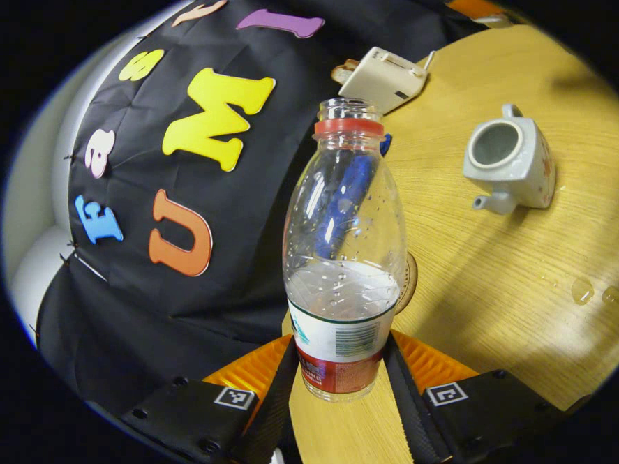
Quick one: depth of the point at (183, 234)? No need to be exact.
Answer:
663 millimeters
From this vantage point, how far off is the point at (255, 330)? No need to be exact.
Answer:
770 millimeters
Is the camera closer to the point at (336, 158) than to the point at (185, 185)? Yes or no?
Answer:
yes
depth of the point at (426, 375)
No need to be exact.
Answer:
70 millimeters
Depth estimate for the point at (223, 289), please. No need to be exact.
Answer:
708 millimeters
